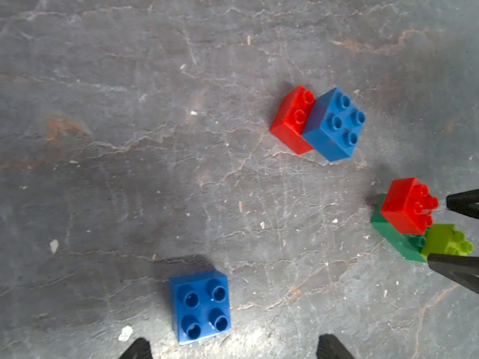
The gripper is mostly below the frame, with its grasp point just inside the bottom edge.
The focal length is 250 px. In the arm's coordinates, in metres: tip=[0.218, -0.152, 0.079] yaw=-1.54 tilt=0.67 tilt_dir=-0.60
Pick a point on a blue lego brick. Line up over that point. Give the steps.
Blue lego brick: pixel (198, 292)
Going straight down, the gripper lands at: (195, 314)
Error right in the image ~ 0.002 m
Error up in the image ~ 0.011 m
Image right, in the arm's axes = (cos(yaw), sin(yaw)) = (cos(-1.54), sin(-1.54)) = (0.031, -1.000)
Image up, in the arm's axes = (-sin(yaw), cos(yaw)) = (1.000, 0.031)
Move = error right * image right + error up * image up = 0.002 * (0.031, -1.000) + 0.011 * (1.000, 0.031) = (0.011, -0.002) m
Target = tip + move = (0.218, -0.152) + (0.011, -0.002) = (0.229, -0.154) m
Distance to move = sqrt(0.011**2 + (-0.002)**2) = 0.011 m
Lined up before moving (within 0.02 m)? 0.011 < 0.02, so yes
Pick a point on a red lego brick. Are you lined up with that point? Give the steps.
Red lego brick: pixel (409, 204)
Going straight down, the gripper lands at: (195, 314)
Error right in the image ~ 0.168 m
Error up in the image ~ 0.062 m
Image right, in the arm's axes = (cos(yaw), sin(yaw)) = (cos(-1.54), sin(-1.54)) = (0.031, -1.000)
Image up, in the arm's axes = (-sin(yaw), cos(yaw)) = (1.000, 0.031)
Move = error right * image right + error up * image up = 0.168 * (0.031, -1.000) + 0.062 * (1.000, 0.031) = (0.067, -0.166) m
Target = tip + move = (0.218, -0.152) + (0.067, -0.166) = (0.285, -0.318) m
Distance to move = sqrt(0.067**2 + (-0.166)**2) = 0.179 m
Lined up (within 0.02 m)? 0.179 >= 0.02, so no
